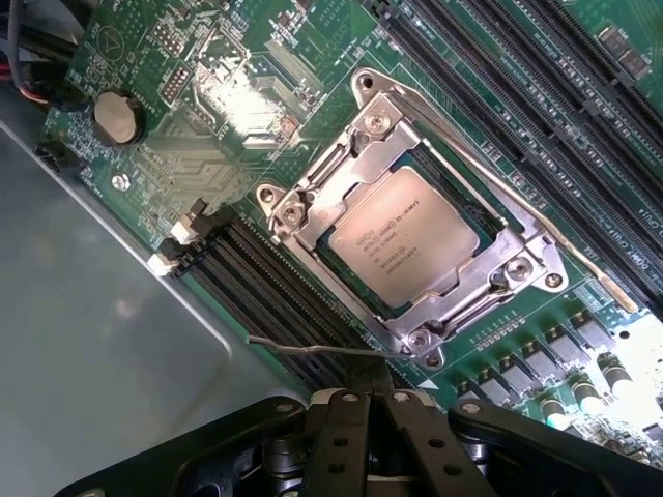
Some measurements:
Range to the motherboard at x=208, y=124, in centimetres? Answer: about 15.8 centimetres
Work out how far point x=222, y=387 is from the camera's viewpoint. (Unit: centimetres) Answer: about 16.9 centimetres
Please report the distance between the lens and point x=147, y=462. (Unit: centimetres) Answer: about 8.0 centimetres
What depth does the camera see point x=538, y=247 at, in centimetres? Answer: about 13.7 centimetres
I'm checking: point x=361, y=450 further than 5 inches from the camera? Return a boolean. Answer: false
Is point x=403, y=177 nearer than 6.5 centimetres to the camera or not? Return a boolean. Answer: false
